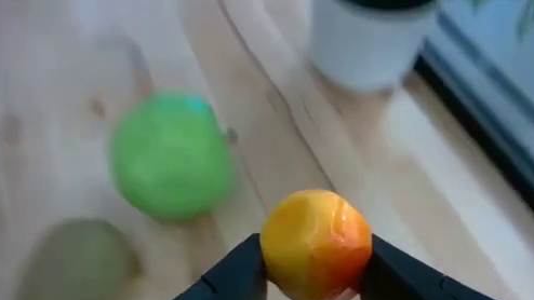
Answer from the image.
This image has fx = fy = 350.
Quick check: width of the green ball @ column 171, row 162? 6.8 centimeters
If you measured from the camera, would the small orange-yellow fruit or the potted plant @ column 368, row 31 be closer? The small orange-yellow fruit
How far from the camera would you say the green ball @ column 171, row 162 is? 19.5 centimeters
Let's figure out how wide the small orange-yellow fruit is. 2.9 centimeters
